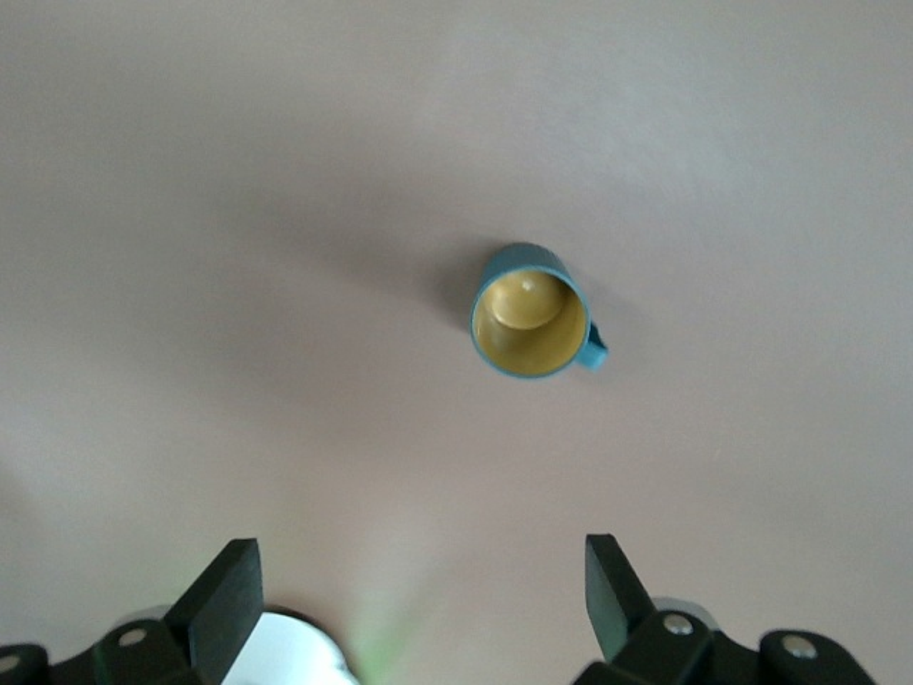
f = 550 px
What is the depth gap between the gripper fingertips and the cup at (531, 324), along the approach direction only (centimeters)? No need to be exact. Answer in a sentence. The forward distance from the fingertips along the approach axis to the cup at (531, 324) is 31 cm.
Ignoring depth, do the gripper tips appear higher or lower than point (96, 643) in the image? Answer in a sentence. The gripper tips are higher in the image.
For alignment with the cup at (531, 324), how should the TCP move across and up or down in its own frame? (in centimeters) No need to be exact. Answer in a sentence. The alignment correction needed for the cup at (531, 324) in the gripper's frame is 7 cm to the right and 4 cm up.
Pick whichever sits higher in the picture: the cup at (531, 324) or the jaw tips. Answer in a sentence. In the picture, the cup at (531, 324) appears higher than the jaw tips.
